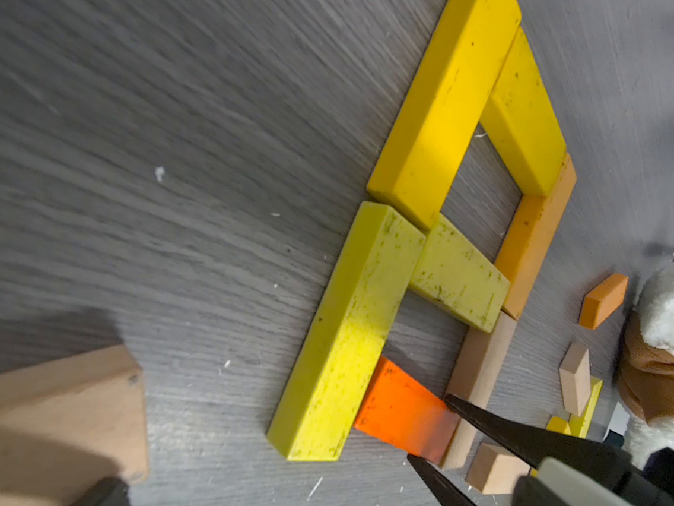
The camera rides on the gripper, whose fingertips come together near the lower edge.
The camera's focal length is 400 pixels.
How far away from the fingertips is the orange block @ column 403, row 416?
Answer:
8.9 centimeters.
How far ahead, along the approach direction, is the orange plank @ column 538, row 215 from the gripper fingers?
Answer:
15.1 centimeters.
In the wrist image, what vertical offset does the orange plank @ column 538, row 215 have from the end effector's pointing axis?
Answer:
Up: 1.7 centimeters.
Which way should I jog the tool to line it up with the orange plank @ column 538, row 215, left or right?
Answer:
Right.
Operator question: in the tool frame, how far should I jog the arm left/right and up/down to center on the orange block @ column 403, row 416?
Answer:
Right: 4.2 centimeters; down: 4.0 centimeters.
